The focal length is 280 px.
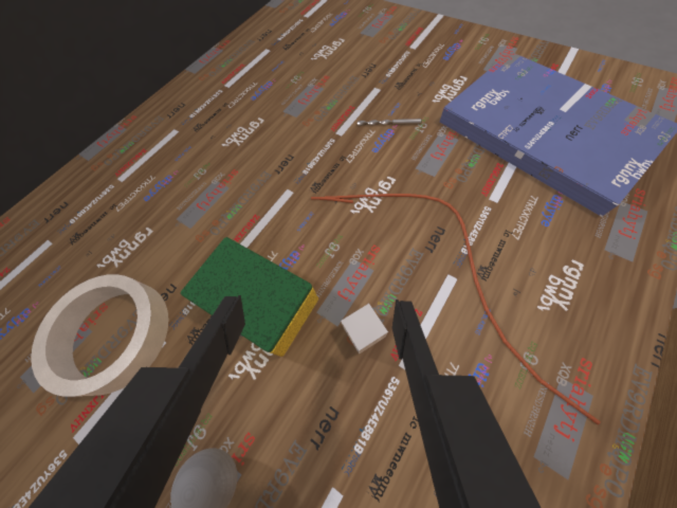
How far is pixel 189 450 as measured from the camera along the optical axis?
214 millimetres

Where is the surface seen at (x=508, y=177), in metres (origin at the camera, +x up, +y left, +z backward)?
(0.080, -0.177, -0.294)

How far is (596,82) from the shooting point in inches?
13.43

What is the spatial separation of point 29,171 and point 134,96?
18.5 centimetres

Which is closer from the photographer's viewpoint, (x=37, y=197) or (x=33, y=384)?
(x=33, y=384)

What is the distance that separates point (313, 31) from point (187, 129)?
248mm

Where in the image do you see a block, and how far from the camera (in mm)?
[364,328], 216 mm

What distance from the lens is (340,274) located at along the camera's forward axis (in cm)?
26.3

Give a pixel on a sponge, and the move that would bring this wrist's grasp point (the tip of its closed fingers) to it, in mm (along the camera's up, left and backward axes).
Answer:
(260, 291), offset (1, 50, -71)

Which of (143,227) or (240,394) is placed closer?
(240,394)

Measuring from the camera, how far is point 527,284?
0.809ft

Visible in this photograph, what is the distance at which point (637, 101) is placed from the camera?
0.32 meters

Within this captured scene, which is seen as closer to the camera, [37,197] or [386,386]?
[386,386]

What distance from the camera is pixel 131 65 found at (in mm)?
436

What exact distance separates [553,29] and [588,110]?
1799 mm

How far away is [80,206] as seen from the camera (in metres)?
0.32

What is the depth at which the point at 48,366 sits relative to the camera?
0.22m

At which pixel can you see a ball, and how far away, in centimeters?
(205, 481), 17.4 centimeters

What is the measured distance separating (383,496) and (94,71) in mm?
608

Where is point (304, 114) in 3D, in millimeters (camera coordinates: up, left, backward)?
(175, 43, -356)

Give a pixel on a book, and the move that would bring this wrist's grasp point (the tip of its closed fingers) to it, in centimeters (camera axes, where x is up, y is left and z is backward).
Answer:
(560,130), offset (15.7, -23.8, -14.1)
